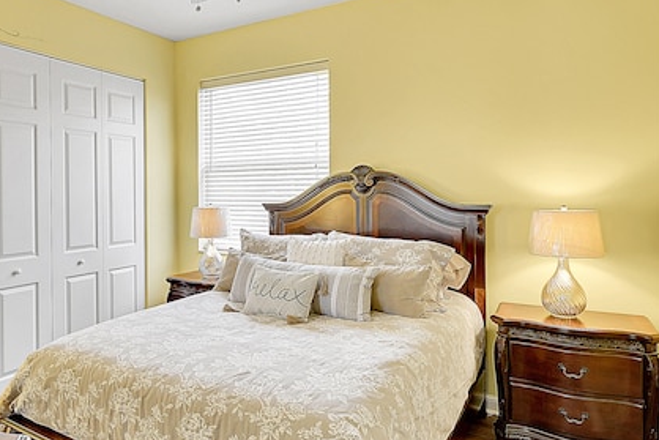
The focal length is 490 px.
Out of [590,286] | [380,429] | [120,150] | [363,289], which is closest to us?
[380,429]

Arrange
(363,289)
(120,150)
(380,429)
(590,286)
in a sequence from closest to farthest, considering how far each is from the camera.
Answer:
(380,429), (363,289), (590,286), (120,150)

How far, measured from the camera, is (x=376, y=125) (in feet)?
11.8

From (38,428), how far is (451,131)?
2.86 m

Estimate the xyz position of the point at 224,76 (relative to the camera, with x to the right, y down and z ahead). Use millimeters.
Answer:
(-920, -1252, 4132)

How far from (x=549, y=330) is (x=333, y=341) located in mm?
1220

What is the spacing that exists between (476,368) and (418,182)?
1223 mm

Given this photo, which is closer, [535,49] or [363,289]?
[363,289]

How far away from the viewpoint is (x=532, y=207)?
10.4 feet

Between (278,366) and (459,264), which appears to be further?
(459,264)

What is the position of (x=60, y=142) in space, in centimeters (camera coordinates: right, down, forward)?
(-196, -56, 332)

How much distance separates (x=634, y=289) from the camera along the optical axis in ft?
9.83

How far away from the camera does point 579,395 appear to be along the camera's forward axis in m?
2.69

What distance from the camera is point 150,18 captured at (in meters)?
3.72

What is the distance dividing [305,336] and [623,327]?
1.63 meters

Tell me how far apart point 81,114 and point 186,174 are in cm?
114

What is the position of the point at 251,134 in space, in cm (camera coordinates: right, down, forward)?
(-67, -73, 409)

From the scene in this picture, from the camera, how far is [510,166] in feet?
10.6

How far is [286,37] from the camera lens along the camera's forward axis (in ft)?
12.6

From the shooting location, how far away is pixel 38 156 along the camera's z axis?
10.4 ft

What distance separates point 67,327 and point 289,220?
184 cm

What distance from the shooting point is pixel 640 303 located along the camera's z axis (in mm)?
2995

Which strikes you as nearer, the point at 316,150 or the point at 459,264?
the point at 459,264
